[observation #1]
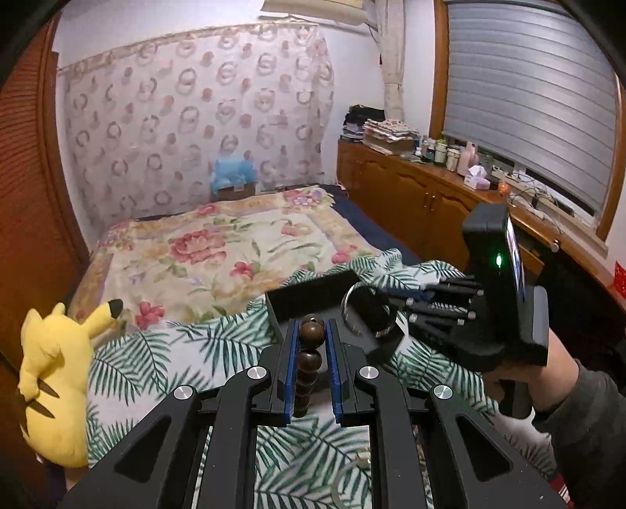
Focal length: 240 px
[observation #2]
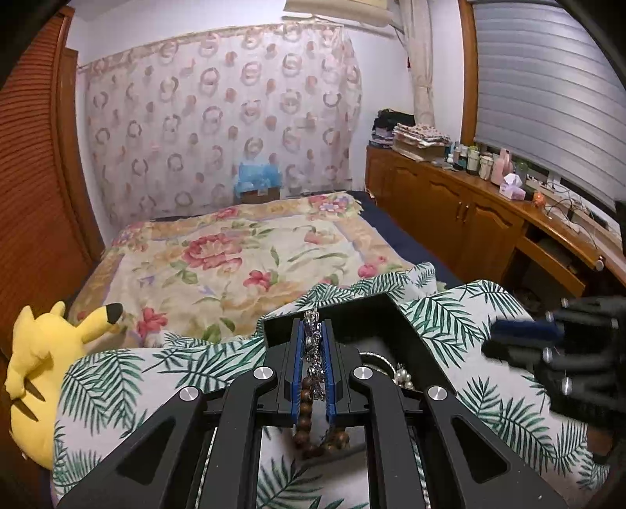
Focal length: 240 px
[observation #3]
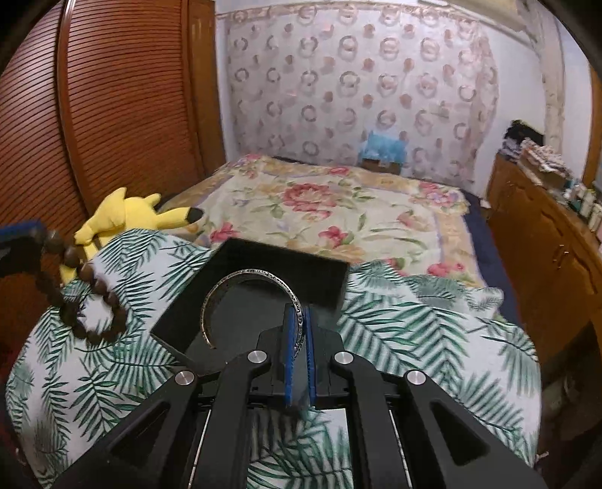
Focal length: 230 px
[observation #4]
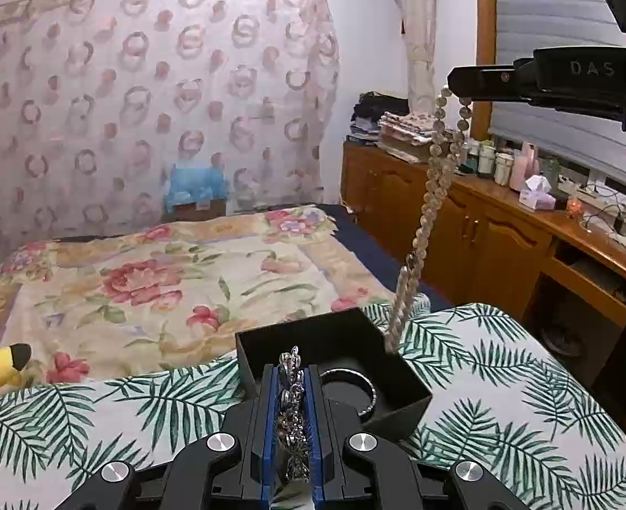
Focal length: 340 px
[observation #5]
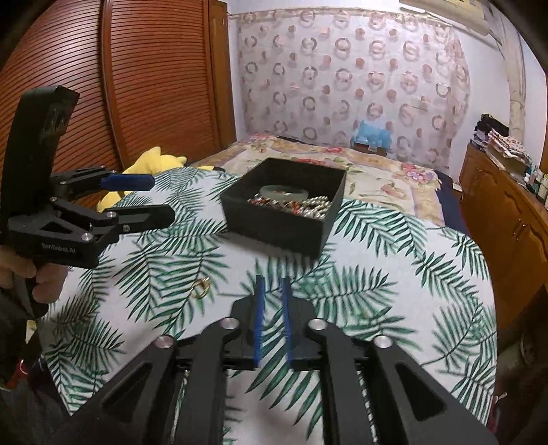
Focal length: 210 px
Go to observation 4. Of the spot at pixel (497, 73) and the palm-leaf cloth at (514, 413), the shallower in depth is the spot at pixel (497, 73).
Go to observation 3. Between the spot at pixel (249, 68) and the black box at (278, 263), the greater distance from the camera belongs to the spot at pixel (249, 68).
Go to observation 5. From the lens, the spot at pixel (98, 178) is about 0.15 m away.
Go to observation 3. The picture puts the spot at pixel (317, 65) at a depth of 1.47 m.
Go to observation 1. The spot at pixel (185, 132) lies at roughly 1.47 m from the camera.
